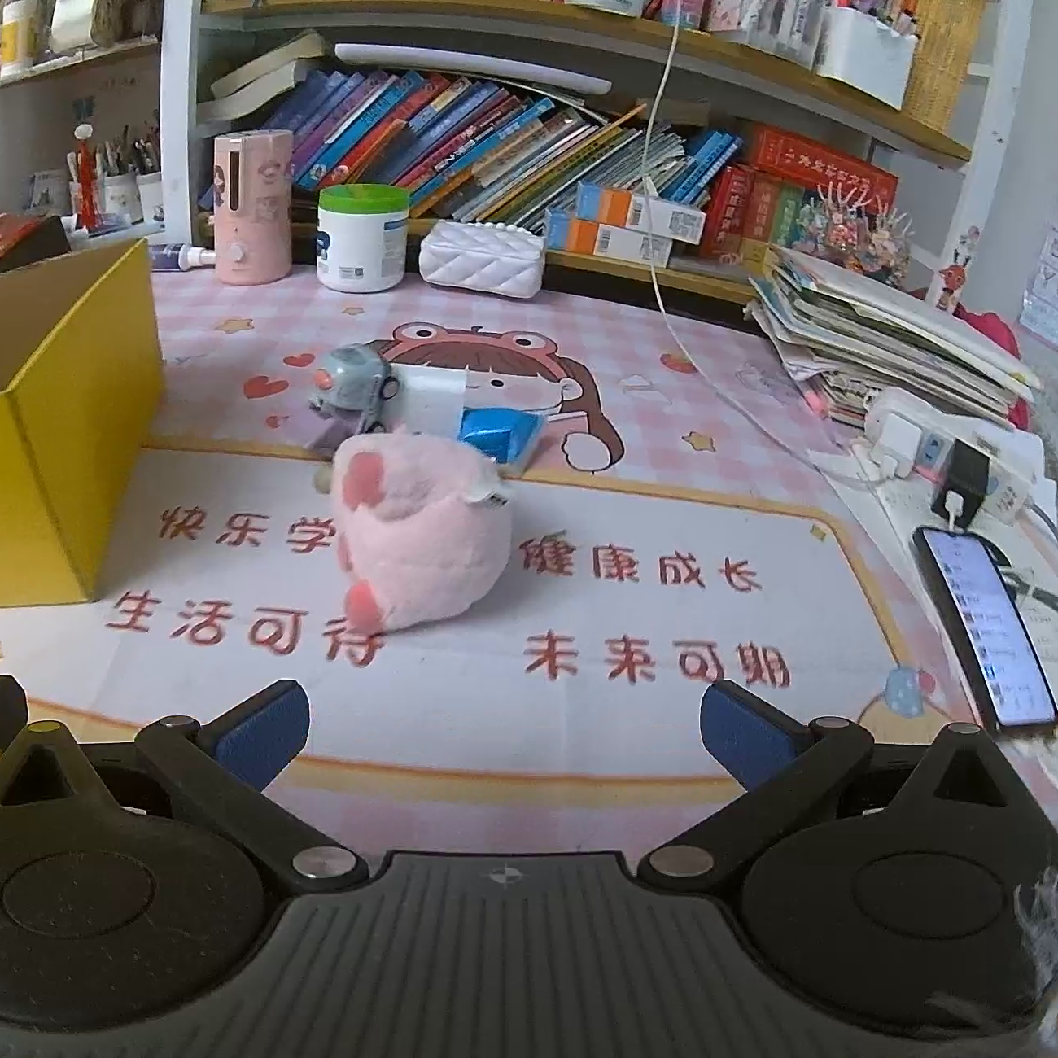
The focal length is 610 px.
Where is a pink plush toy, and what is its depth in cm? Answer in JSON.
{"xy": [421, 516], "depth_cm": 23.3}
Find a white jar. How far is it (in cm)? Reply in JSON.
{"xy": [362, 218], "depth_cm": 50.8}
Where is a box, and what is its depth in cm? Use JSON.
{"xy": [19, 387], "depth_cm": 17.5}
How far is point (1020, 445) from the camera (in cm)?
41.2
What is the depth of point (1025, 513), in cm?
41.1
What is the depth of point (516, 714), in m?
0.248
